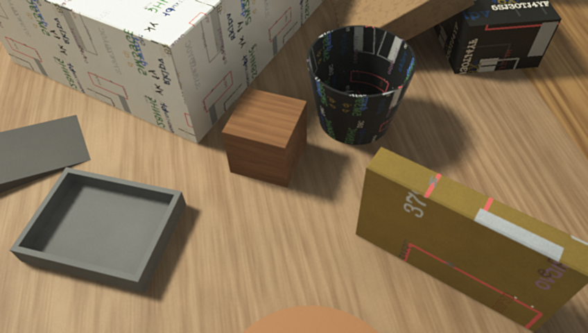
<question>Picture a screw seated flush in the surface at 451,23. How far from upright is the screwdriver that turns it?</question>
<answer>Around 90°.</answer>
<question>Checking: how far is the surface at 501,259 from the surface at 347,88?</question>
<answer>Around 15.4 cm.</answer>
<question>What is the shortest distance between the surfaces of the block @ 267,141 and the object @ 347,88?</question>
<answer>Around 0.8 cm.</answer>
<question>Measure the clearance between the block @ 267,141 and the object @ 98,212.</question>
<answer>Around 3.1 cm.</answer>
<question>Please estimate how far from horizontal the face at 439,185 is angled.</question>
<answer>Around 0°.</answer>
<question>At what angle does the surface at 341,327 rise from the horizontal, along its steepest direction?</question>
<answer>Around 0°.</answer>
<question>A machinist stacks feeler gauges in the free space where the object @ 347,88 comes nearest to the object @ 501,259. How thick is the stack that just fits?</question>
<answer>Around 4.2 cm.</answer>
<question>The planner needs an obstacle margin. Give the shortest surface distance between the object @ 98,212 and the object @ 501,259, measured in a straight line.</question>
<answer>Around 9.4 cm.</answer>
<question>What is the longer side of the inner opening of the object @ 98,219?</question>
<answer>Around 6.3 cm.</answer>
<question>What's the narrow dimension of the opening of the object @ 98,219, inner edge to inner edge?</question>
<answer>Around 4.7 cm.</answer>
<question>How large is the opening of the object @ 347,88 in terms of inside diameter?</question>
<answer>Around 5.7 cm.</answer>
